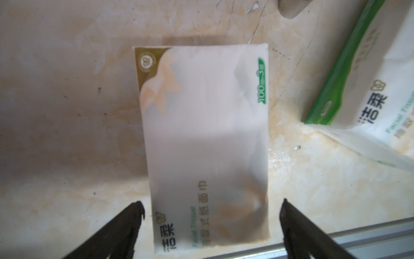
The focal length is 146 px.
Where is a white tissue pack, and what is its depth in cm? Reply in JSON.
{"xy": [205, 138], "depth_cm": 9.3}
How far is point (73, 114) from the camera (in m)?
0.14
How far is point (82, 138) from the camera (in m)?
0.14
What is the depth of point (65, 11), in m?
0.13
